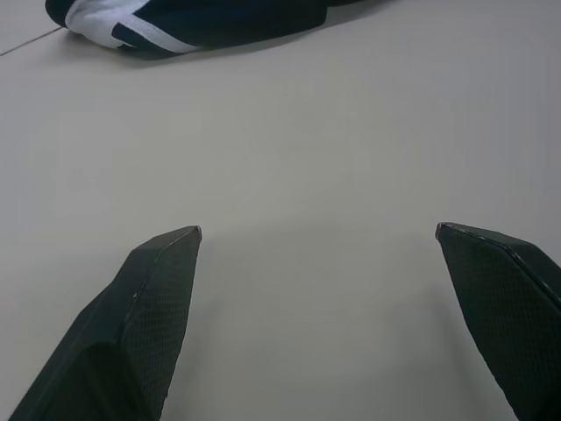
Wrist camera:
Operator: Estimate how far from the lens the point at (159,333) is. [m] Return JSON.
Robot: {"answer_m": 0.070}
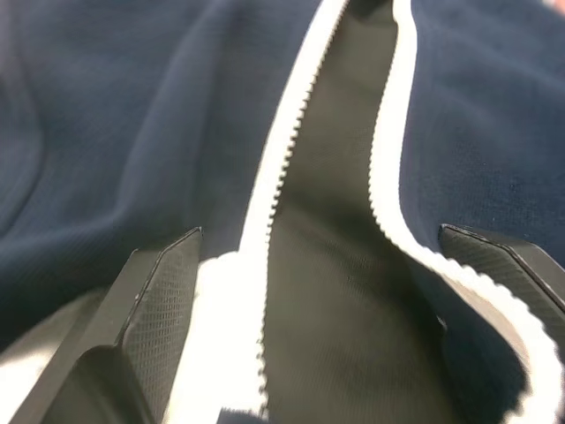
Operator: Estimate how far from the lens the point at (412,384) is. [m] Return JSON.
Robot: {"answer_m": 0.087}
